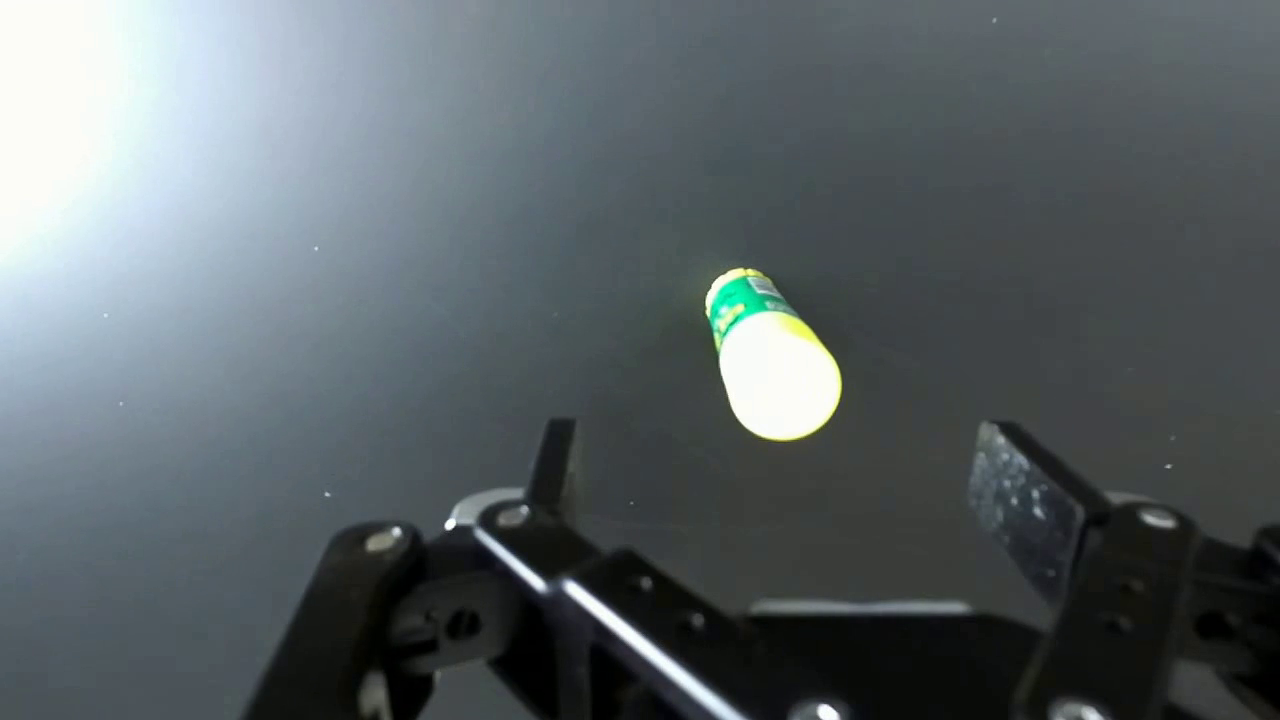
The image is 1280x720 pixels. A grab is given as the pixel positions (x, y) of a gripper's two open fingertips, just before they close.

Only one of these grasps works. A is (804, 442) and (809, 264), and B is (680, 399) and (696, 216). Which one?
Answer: A

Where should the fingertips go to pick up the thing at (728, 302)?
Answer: [[692, 394], [846, 319]]

